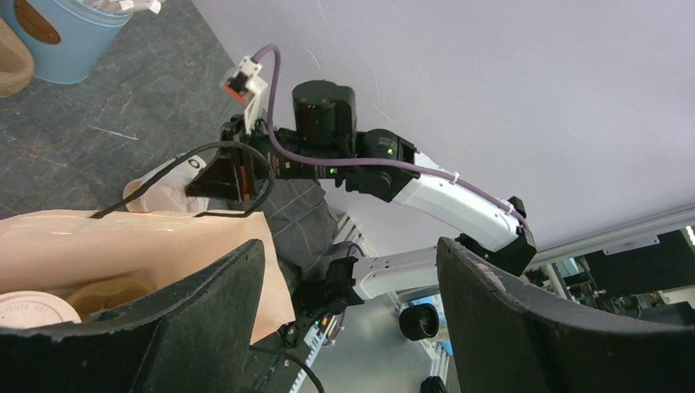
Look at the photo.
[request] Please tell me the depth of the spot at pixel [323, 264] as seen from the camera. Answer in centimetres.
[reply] 72.0
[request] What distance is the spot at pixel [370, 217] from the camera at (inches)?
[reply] 37.8
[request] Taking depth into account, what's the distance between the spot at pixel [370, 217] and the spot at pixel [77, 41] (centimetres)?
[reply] 69.6
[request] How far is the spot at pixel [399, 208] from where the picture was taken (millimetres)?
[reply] 918
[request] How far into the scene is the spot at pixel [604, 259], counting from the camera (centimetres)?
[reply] 89.6
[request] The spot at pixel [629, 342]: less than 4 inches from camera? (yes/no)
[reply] yes
